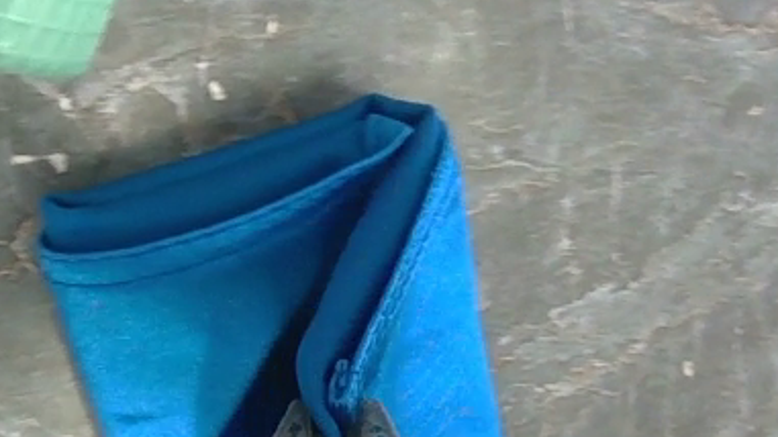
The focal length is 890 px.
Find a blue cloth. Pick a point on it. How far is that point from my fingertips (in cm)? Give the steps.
Where the fingertips would meet: at (337, 422), depth ≈ 14.9 cm
Blue cloth: at (260, 268), depth ≈ 15.8 cm
Ahead = object depth − fingertip depth = 15.8 − 14.9 = 0.9 cm
Right of the fingertips ≈ -1.4 cm
Down from the fingertips ≈ -2.6 cm
Total distance = √(ahead² + right² + down²) = √(0.9² + (-1.4)² + (-2.6)²) = 3.1 cm
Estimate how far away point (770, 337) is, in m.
0.270
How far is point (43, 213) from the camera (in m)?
0.155
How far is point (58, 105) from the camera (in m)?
0.151
